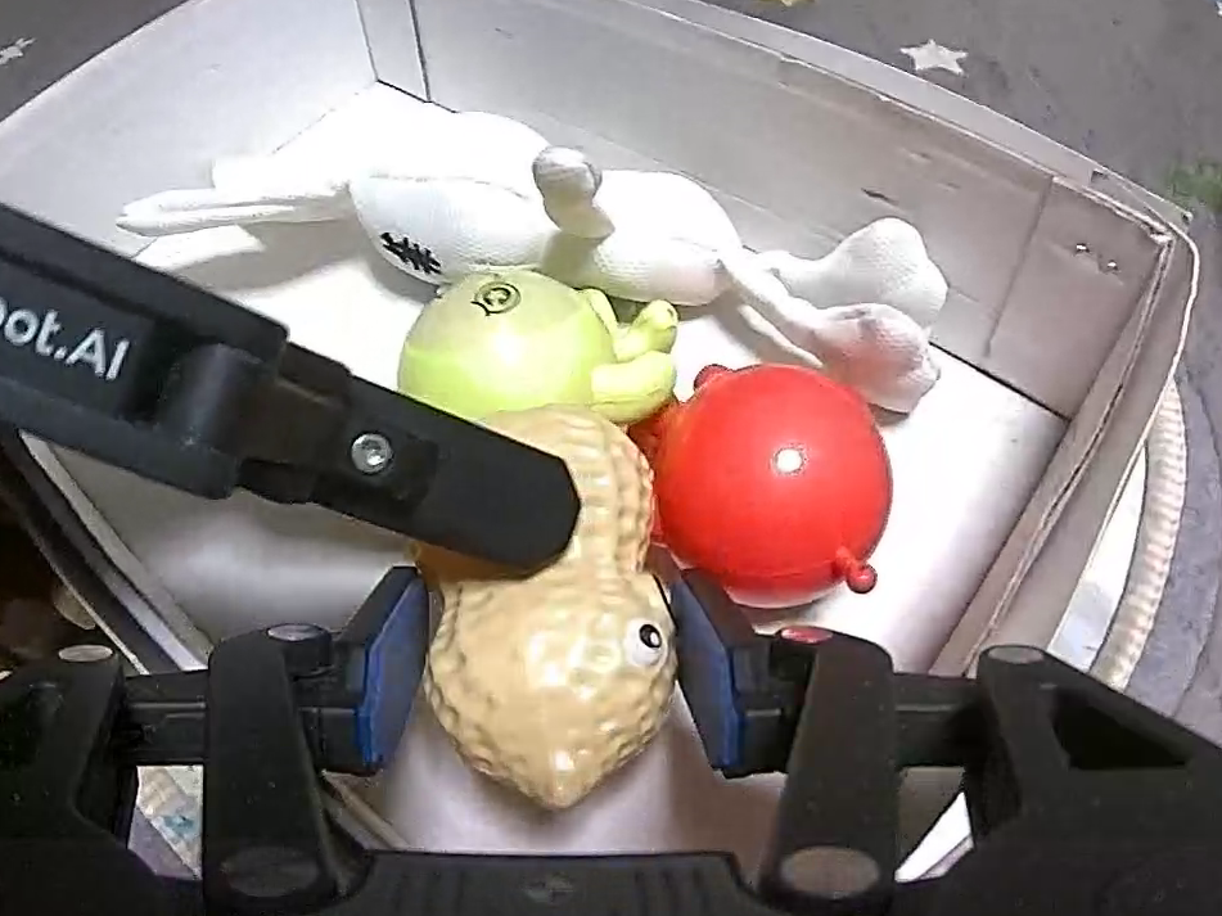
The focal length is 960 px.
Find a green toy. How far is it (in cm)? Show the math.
Pixel: (515, 338)
Edges: (405, 342), (671, 349)
Apparent size = sqrt((671 - 405)**2 + (349 - 342)**2) = 266 px
Actual size ~ 5.8 cm
Distance = focal length * actual size / apparent size = 960 * 5.8 / 266 = 20.9 cm
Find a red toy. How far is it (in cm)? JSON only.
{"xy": [772, 472], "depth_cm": 17.1}
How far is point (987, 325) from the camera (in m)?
0.22
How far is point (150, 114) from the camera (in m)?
0.28
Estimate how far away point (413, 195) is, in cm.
23.9
